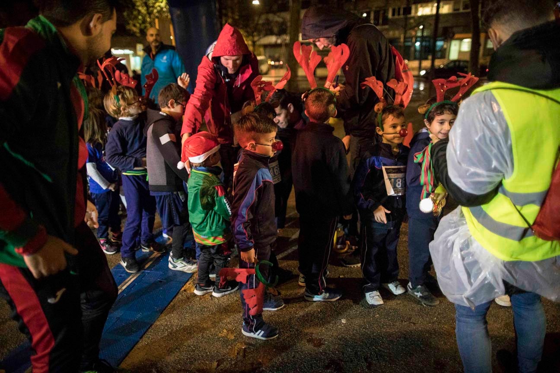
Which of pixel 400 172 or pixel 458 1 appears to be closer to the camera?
pixel 400 172

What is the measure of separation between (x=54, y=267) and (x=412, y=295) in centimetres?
267

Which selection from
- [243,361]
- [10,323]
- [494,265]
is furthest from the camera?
[10,323]

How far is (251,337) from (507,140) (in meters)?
2.09

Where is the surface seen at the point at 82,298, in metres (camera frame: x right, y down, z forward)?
(-1.07, 0.61, 2.01)

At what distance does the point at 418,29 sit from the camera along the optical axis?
35.7 metres

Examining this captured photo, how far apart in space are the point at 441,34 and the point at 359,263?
42.1m

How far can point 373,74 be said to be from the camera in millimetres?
3506

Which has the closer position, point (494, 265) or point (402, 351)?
point (494, 265)

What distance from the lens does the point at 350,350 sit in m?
2.53

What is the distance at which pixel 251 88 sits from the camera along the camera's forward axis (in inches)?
149

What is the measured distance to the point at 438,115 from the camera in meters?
2.69

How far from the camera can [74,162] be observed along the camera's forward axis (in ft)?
5.49

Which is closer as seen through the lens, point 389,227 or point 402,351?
point 402,351

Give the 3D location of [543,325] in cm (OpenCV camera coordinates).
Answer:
(139, 73, 195)

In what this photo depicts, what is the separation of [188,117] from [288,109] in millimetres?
1068

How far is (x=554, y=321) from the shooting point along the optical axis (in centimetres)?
276

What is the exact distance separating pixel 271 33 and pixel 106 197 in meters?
32.8

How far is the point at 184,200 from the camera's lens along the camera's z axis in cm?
368

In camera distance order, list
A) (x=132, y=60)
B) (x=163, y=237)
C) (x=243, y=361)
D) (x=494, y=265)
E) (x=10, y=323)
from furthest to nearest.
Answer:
1. (x=132, y=60)
2. (x=163, y=237)
3. (x=10, y=323)
4. (x=243, y=361)
5. (x=494, y=265)

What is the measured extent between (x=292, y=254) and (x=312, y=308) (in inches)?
38.6

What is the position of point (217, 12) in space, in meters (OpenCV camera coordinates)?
(-1.10, -3.05, 6.45)

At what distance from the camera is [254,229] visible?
8.47 ft
